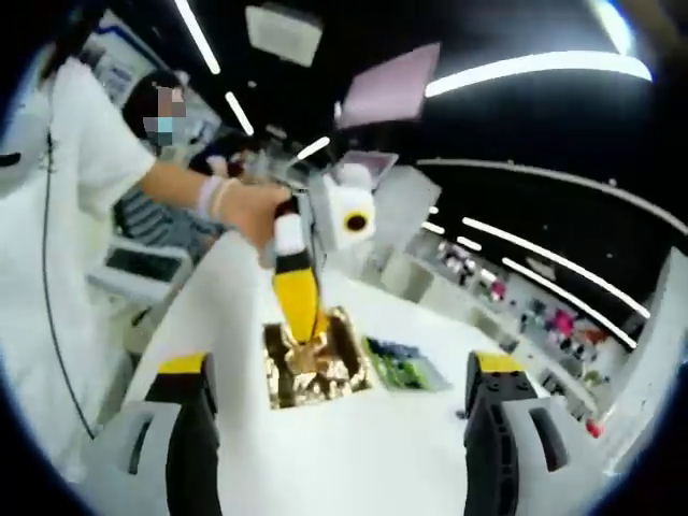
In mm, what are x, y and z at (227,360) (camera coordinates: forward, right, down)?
(183, -110, 99)

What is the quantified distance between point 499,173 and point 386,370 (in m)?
3.718

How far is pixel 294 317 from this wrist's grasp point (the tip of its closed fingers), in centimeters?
4.8

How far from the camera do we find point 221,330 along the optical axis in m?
0.215

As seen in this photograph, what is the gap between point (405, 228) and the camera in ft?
13.798

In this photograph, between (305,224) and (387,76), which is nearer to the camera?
(305,224)

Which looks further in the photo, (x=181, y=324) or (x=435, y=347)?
(x=435, y=347)

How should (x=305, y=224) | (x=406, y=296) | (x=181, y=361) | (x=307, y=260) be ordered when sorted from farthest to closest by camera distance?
1. (x=406, y=296)
2. (x=305, y=224)
3. (x=307, y=260)
4. (x=181, y=361)

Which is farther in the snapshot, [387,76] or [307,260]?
[387,76]

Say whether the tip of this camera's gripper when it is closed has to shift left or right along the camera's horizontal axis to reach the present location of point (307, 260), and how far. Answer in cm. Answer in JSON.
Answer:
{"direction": "left", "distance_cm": 3.6}

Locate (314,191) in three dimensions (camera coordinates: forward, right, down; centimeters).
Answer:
(21.6, -2.7, -6.3)

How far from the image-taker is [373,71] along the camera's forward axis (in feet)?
2.593

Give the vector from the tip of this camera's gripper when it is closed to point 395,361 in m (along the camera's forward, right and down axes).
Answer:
(0.206, 0.074, 0.113)

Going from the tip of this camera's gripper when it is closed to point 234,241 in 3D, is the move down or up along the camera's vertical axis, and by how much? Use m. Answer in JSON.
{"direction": "up", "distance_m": 0.090}

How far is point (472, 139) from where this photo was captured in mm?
2548

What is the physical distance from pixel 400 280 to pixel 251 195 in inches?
133.74

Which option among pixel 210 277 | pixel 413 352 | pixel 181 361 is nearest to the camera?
pixel 181 361

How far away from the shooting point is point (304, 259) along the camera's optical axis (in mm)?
162

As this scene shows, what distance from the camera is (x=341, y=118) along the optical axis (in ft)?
3.222

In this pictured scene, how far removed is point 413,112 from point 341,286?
554mm

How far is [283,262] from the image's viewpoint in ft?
0.527

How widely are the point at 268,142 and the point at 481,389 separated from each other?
16.657ft

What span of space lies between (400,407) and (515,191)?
12.857 feet

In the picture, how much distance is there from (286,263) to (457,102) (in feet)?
10.099

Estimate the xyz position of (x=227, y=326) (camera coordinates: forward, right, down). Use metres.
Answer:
(0.226, -0.129, 0.078)

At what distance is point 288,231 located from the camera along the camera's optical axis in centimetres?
17.3

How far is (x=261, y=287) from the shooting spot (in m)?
0.351
